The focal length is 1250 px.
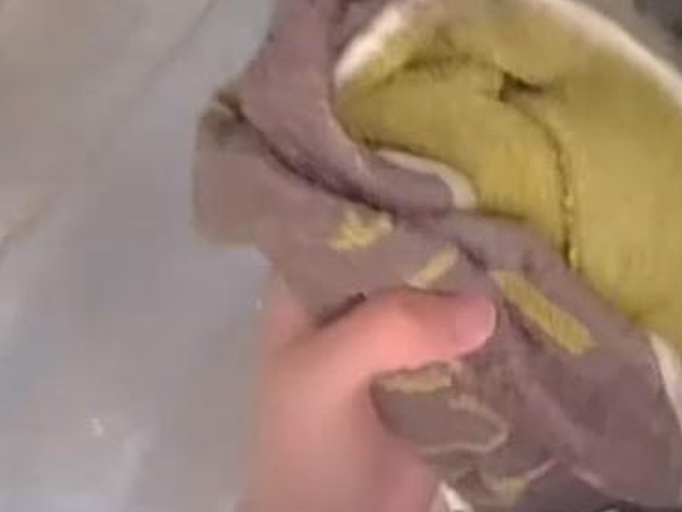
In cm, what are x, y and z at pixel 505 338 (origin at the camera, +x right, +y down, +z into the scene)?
(4.1, 2.1, 31.4)

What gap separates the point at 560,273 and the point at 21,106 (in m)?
1.287

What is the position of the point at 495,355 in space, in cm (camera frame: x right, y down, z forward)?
(3.9, 2.5, 31.4)

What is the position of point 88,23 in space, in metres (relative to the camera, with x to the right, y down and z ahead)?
(-0.299, -0.274, 1.499)

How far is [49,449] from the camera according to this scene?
152.5cm

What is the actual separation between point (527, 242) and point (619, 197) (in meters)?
0.025

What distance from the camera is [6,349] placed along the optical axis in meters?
1.483

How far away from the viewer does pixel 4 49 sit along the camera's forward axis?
4.898 ft

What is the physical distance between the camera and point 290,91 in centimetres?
28.3

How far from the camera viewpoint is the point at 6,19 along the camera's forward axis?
4.873ft

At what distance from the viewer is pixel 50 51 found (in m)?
1.500

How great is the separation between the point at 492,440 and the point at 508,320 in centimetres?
4.2

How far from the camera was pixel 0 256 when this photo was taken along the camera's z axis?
1.476m

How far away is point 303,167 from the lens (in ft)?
0.939

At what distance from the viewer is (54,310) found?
1.503 meters
